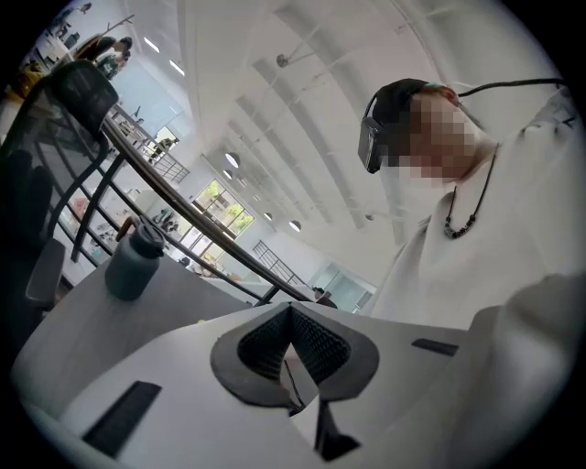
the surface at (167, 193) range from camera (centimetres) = 58
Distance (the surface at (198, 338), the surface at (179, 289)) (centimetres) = 63
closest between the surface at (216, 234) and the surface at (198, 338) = surface at (198, 338)
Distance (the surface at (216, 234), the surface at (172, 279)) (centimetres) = 35
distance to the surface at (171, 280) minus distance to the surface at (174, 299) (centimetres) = 7
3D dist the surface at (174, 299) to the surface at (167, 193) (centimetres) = 53
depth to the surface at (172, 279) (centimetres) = 50
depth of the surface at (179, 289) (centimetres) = 49
